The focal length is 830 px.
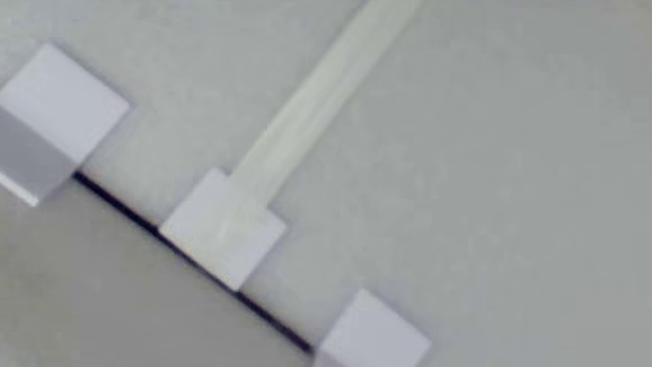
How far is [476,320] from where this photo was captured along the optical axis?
26.51 inches

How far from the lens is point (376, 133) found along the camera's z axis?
66.5cm

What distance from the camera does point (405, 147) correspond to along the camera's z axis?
0.67 m

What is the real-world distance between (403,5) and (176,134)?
207 millimetres

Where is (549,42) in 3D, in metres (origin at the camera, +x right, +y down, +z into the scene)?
(0.190, -0.120, 0.698)

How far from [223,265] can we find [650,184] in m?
0.37

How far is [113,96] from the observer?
0.64 m

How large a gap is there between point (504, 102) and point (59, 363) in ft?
1.26

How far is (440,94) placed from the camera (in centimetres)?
67.7

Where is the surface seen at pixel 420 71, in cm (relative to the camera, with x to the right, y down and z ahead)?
(7.5, -9.0, 67.4)

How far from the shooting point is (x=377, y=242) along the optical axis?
2.171 feet

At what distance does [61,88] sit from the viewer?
630 millimetres

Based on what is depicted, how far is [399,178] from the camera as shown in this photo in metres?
0.67

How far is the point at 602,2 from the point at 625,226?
7.69 inches

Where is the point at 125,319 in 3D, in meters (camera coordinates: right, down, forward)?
(-0.132, 0.089, 0.579)

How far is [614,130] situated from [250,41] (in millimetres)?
318

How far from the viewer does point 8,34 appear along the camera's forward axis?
62.2 cm

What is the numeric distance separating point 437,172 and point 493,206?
0.183 ft
